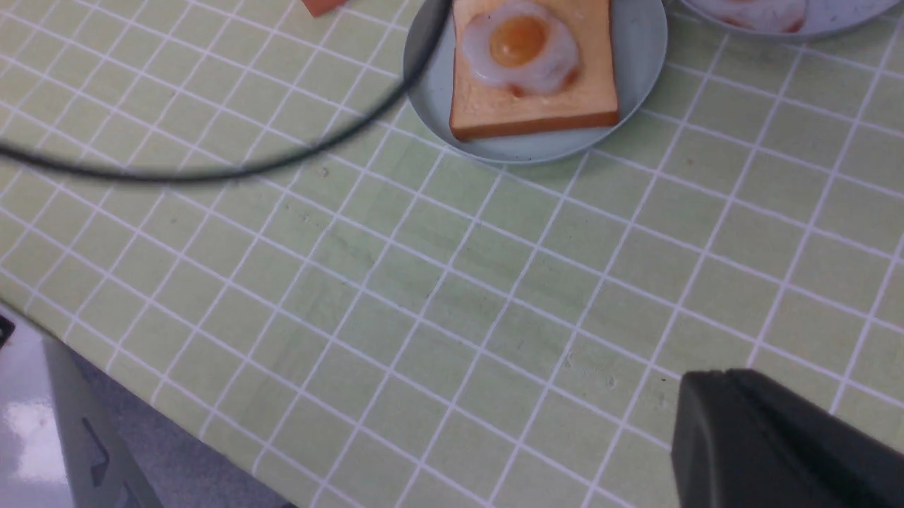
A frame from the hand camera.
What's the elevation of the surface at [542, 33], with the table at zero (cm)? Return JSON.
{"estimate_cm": 2.5}
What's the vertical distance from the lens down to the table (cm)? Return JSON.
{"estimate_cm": 39.6}
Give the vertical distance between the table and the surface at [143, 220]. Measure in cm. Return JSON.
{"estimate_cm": 0.0}
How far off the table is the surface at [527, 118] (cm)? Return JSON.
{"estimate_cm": 1.9}
